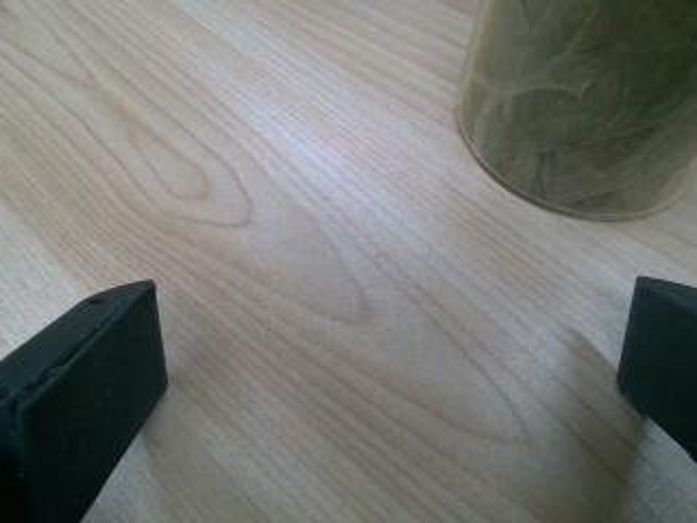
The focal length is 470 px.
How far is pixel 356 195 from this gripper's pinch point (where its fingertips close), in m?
0.026

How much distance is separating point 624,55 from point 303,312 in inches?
3.01

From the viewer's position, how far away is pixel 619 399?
9.4cm

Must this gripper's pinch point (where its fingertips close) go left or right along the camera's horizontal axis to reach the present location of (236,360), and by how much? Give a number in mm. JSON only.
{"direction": "left", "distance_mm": 31}

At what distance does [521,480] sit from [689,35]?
0.264ft

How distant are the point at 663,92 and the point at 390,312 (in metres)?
0.065

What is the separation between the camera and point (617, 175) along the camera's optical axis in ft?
0.331

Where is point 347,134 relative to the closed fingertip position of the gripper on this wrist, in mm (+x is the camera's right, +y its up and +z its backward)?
(-8, 42, -13)

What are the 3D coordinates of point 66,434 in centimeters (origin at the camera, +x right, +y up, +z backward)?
(-3.6, -2.2, -5.9)

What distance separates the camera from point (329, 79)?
0.440ft

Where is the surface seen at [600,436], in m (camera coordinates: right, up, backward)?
(0.048, -0.034, -0.091)

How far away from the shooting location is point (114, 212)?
11.4 centimetres

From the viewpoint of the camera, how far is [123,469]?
0.088m

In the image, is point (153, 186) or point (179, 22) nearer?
point (153, 186)

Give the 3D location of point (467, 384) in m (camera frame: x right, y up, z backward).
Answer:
(0.024, -0.025, -0.095)

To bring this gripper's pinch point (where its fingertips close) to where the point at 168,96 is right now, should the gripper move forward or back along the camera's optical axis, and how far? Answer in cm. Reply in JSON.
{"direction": "forward", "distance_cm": 1.9}

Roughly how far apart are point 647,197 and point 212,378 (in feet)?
0.339

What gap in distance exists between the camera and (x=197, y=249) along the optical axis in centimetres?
10.9

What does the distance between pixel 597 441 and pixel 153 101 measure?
135 mm

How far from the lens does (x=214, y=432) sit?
9.1 cm

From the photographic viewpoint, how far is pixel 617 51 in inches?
3.18

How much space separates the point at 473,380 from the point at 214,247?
64 millimetres

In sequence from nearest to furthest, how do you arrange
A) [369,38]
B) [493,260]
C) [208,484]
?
[208,484] < [493,260] < [369,38]

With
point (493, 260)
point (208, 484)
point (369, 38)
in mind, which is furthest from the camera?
point (369, 38)

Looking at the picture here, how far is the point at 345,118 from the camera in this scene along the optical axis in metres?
0.127

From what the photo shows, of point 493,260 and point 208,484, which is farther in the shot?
point 493,260

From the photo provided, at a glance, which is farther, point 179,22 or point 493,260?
point 179,22
